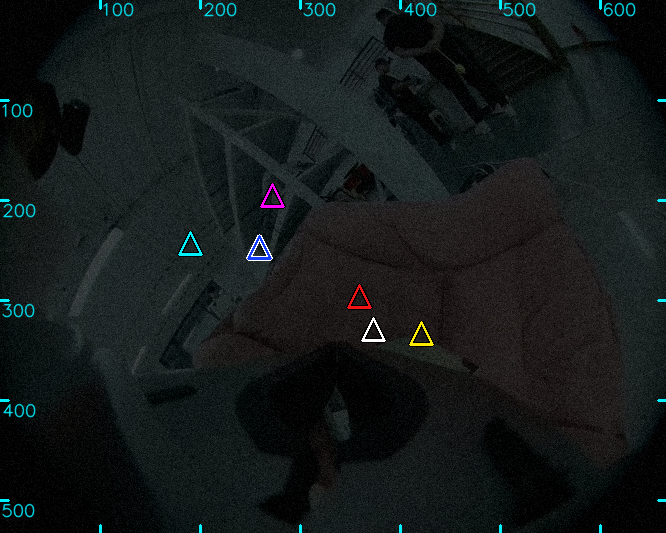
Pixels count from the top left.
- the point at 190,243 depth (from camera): 2962 millimetres
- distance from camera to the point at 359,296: 437 millimetres
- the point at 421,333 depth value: 353 millimetres
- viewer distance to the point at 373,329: 385 millimetres
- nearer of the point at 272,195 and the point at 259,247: The point at 272,195
